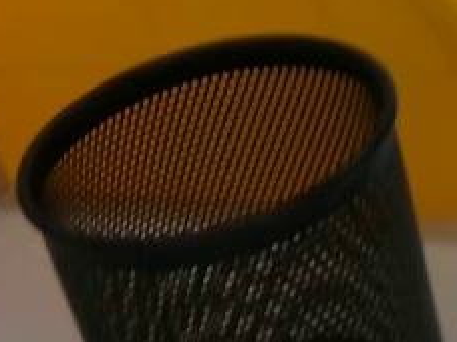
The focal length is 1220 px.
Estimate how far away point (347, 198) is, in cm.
24.1
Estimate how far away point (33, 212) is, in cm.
24.2
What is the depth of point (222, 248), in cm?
22.9
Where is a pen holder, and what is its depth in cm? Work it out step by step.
Position in the image: (248, 280)
Edges: (77, 324), (421, 256)
Apparent size = sqrt((421 - 77)^2 + (324 - 256)^2) = 351 px
Actual size: about 7.4 cm
Distance from the camera = focal length * actual size / apparent size = 1220 * 7.4 / 351 = 25.7 cm
